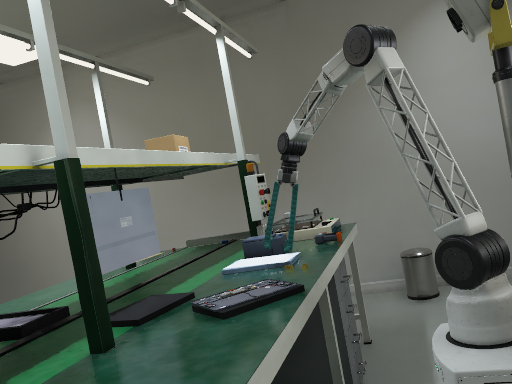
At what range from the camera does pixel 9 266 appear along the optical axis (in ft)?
17.573

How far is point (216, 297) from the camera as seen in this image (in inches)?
59.71

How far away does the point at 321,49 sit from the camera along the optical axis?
4.230 metres

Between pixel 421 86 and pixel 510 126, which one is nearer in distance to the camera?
pixel 510 126

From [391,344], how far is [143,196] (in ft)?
6.209

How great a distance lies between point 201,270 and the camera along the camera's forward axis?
2292 millimetres

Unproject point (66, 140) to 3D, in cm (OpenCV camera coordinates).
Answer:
(-47.9, -13.0, 121.2)

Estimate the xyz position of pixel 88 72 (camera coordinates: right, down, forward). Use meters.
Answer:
(-1.716, -1.224, 4.915)

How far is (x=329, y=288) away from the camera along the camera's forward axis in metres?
2.246

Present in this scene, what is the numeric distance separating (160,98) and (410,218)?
2600 millimetres

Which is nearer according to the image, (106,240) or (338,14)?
(106,240)

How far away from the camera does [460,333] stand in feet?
4.264

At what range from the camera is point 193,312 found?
147.7cm

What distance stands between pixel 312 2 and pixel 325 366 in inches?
124.95

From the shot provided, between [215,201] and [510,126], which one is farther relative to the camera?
[215,201]

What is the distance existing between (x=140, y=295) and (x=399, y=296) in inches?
105.30

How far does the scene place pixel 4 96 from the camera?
5.232 m

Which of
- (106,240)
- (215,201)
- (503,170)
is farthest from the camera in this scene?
(215,201)

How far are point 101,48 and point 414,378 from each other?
3985mm

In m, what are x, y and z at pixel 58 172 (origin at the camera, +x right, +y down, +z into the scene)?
(-0.498, -0.049, 1.209)

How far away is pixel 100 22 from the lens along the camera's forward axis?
13.266ft

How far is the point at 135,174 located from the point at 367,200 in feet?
7.825

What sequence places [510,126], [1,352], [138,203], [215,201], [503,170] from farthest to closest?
[215,201]
[503,170]
[138,203]
[1,352]
[510,126]
